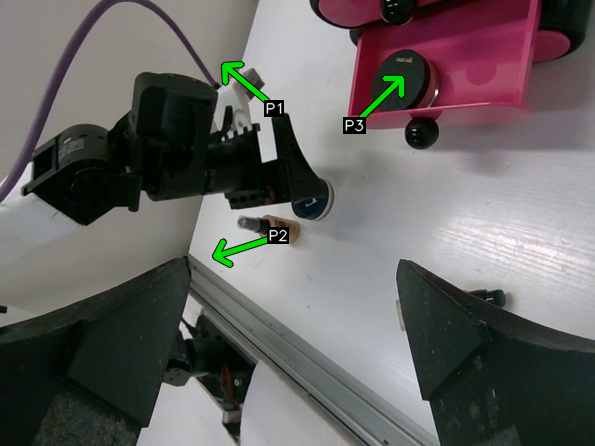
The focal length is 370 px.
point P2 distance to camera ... 72.5 centimeters
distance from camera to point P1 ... 83.6 centimeters
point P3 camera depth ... 34.4 centimeters
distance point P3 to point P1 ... 60.8 centimeters
